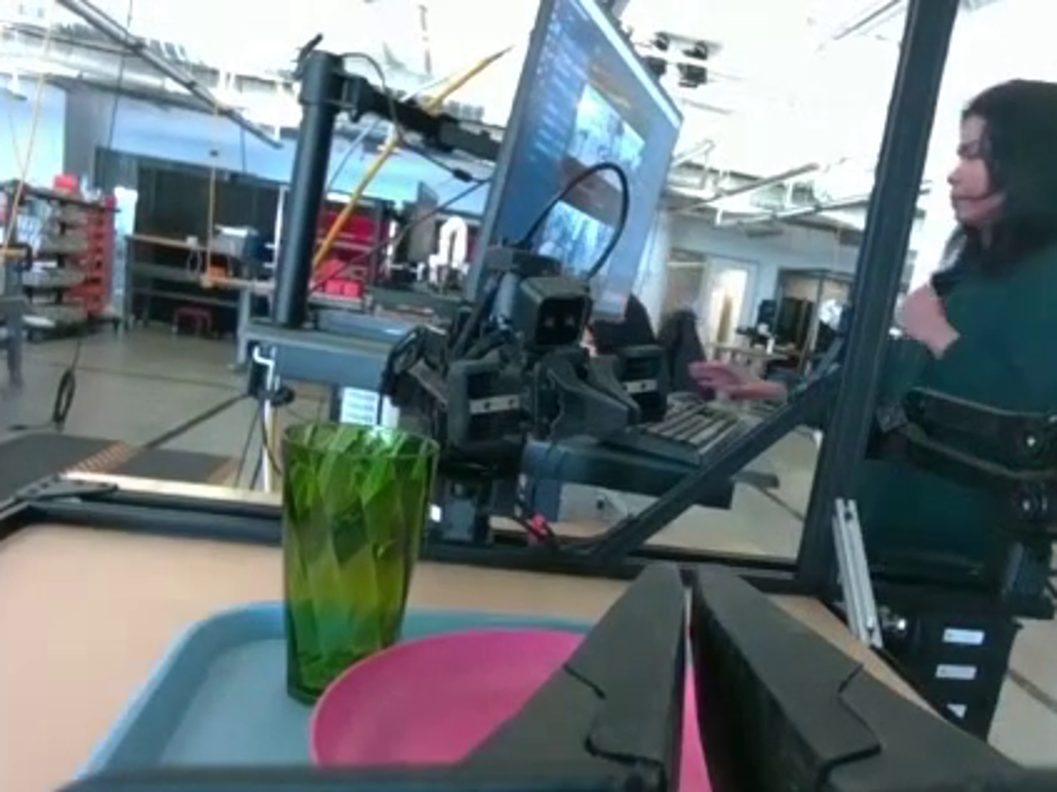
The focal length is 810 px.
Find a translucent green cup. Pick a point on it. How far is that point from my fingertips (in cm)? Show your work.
Where the fingertips would meet: at (689, 599), depth ≈ 11.0 cm
Translucent green cup: at (361, 470), depth ≈ 45.3 cm
Ahead = object depth - fingertip depth = 45.3 - 11.0 = 34.3 cm
Right of the fingertips ≈ -15.2 cm
Down from the fingertips ≈ -1.2 cm
Total distance = √(ahead² + right² + down²) = √(34.3² + (-15.2)² + (-1.2)²) = 37.5 cm
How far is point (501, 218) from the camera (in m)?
0.954
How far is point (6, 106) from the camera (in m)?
4.891
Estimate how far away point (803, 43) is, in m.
4.677
